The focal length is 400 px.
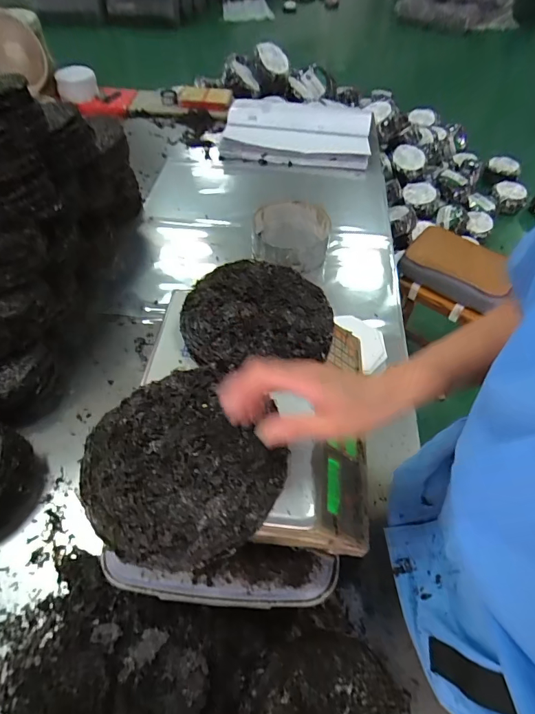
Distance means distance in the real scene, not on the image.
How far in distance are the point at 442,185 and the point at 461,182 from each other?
12.9cm

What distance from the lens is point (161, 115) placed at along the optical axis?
4.946 feet

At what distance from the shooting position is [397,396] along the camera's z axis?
0.346m

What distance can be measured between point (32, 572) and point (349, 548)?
0.497 m

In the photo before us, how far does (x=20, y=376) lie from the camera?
72.5 cm

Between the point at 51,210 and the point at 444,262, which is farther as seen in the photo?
the point at 444,262

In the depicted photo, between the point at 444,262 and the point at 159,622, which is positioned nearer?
the point at 159,622

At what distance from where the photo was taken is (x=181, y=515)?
375 millimetres

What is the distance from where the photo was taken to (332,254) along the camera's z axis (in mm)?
1098

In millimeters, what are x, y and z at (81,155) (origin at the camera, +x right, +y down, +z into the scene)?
(-421, -455, 897)

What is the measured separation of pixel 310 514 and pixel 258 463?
84 mm

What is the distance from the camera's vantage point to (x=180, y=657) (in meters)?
0.527

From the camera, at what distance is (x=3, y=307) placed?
0.717 meters

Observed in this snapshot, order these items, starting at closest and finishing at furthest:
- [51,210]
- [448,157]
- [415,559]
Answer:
1. [415,559]
2. [51,210]
3. [448,157]

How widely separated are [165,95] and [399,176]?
119.4 centimetres

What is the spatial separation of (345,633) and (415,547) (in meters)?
0.182

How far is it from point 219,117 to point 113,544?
1577 mm

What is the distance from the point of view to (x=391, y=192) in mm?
1979

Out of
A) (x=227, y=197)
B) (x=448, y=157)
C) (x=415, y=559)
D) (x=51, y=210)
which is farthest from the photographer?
(x=448, y=157)

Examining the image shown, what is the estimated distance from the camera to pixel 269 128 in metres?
1.426

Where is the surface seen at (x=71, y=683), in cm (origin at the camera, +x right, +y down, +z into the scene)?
(-25.5, 42.3, 51.4)

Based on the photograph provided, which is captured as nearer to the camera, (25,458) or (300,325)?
(300,325)

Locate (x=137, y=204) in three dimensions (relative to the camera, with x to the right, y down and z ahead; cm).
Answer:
(-37.1, -43.6, 113.6)
